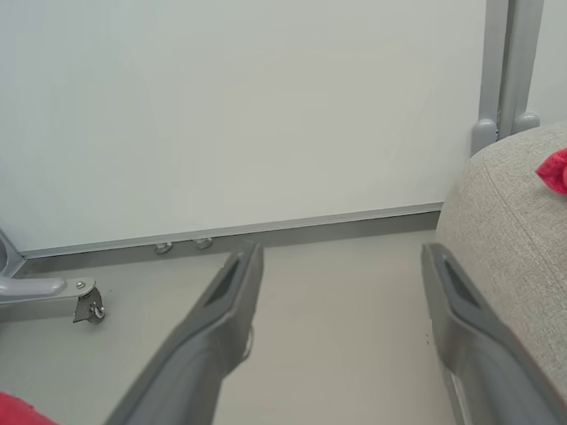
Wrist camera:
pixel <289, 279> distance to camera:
82.0 cm
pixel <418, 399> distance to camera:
54.0 cm
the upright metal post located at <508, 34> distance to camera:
60.5 cm
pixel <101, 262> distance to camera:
101.9 cm
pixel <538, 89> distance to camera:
63.6 cm
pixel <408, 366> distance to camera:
58.8 cm
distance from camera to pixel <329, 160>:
75.3 cm
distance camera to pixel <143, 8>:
64.7 cm
